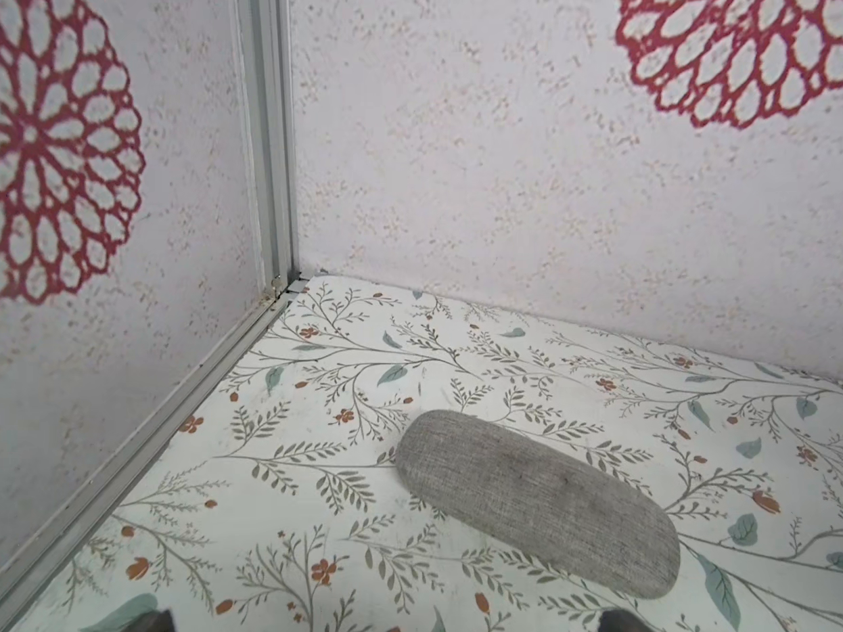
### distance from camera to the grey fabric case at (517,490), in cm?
Approx. 24.5 cm

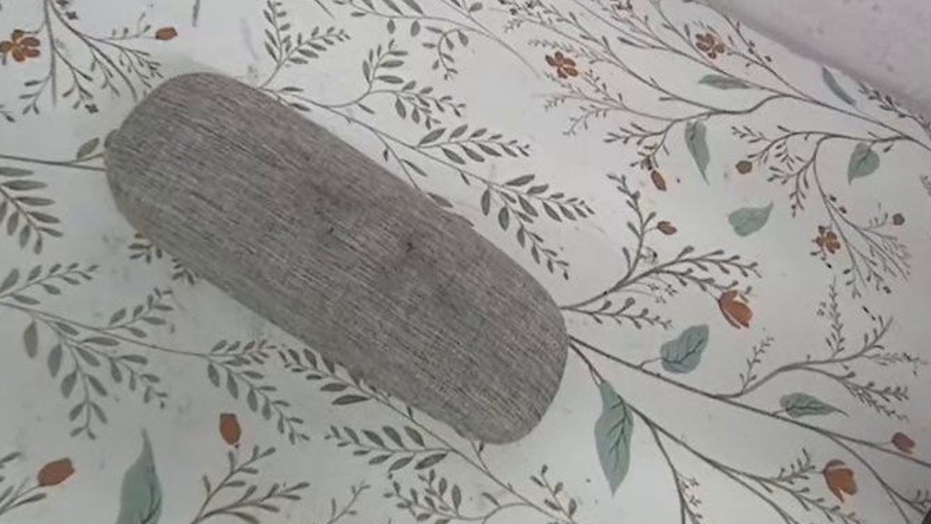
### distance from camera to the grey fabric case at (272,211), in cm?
Approx. 28.3 cm

